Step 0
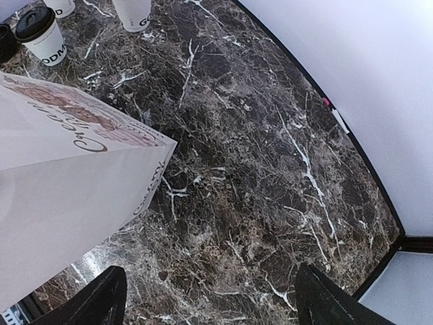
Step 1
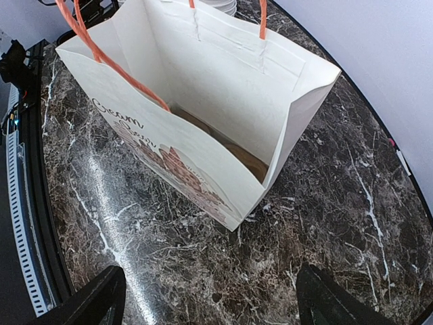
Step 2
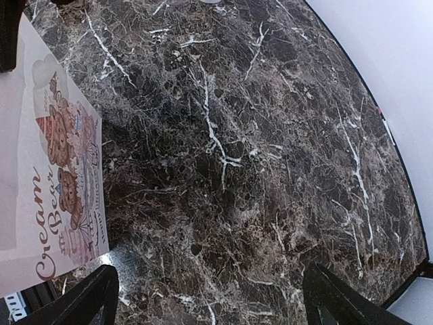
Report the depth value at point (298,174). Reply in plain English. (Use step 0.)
It's 40.9 centimeters away.

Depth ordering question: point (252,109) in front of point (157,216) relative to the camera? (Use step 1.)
Yep.

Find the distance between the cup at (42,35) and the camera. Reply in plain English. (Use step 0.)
It's roughly 30.1 centimeters from the lens.

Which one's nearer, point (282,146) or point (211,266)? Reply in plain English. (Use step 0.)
Point (211,266) is in front.

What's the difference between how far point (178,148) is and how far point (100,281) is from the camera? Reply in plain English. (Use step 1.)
About 10.2 centimeters further away.

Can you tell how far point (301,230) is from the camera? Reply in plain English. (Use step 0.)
Roughly 38.6 centimeters from the viewpoint.

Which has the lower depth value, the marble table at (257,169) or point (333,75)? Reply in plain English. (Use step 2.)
The marble table at (257,169), by the look of it.

